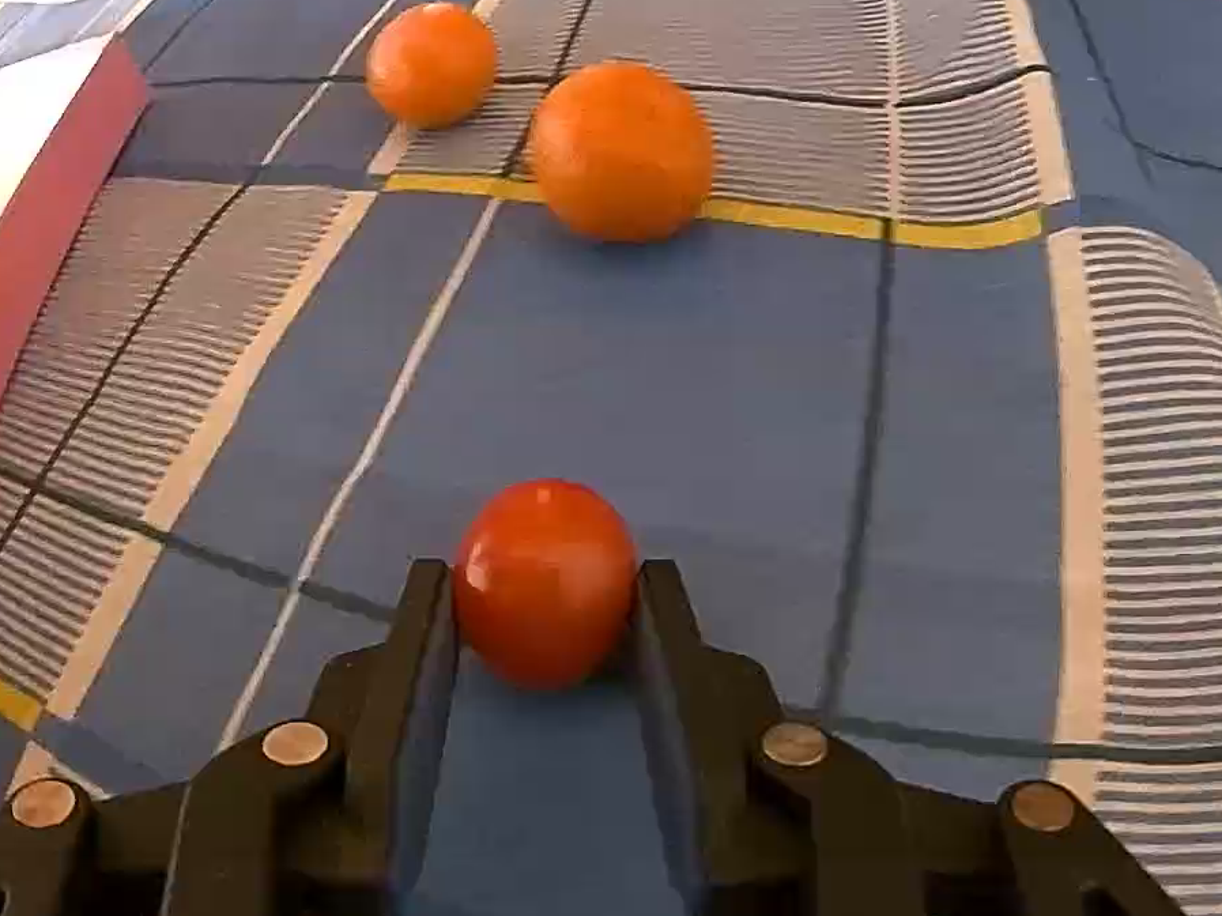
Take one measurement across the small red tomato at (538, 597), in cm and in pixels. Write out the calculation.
Real size ≈ 3.0 cm
Edges: (511, 682), (576, 484)
Apparent size = √((576 - 511)² + (682 - 484)²) = 208 px
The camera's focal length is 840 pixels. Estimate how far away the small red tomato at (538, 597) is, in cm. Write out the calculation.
Distance = focal length × real size / apparent size = 840 × 3.0 / 208 = 12.1 cm
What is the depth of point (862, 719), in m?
0.11
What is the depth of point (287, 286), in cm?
19.6
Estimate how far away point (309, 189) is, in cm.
21.8
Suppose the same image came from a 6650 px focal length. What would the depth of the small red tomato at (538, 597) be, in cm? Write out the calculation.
Distance = focal length × real size / apparent size = 6650 × 3.0 / 208 = 95.9 cm
